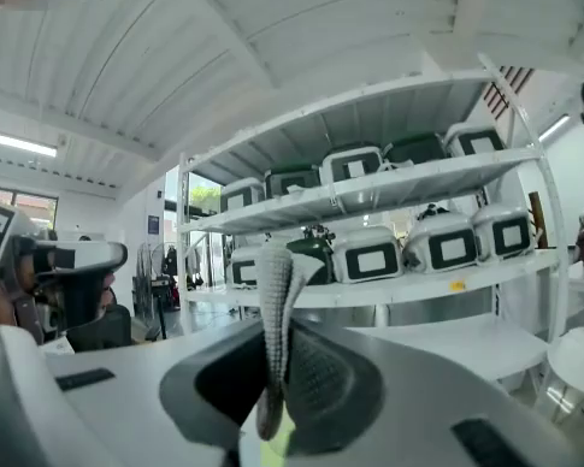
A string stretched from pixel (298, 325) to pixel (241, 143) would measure 1050 millimetres.
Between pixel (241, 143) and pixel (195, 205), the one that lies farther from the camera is pixel (195, 205).
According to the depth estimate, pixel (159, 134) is 1887 millimetres from the camera.
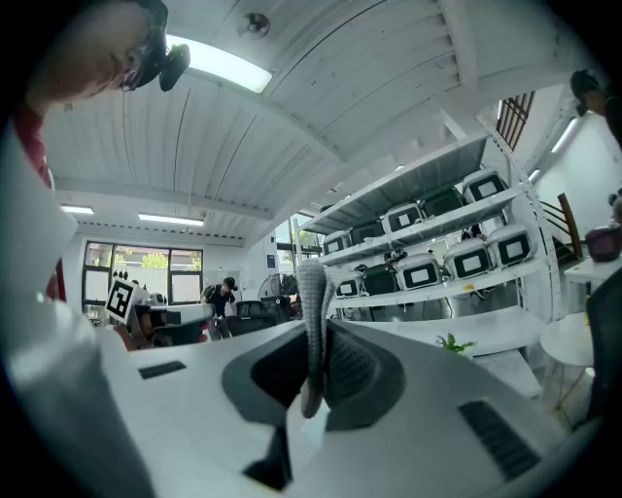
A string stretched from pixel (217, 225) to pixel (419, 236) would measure 4062 millimetres.
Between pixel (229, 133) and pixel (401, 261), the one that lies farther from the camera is pixel (229, 133).
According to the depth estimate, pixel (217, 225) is 3263 millimetres from the camera.
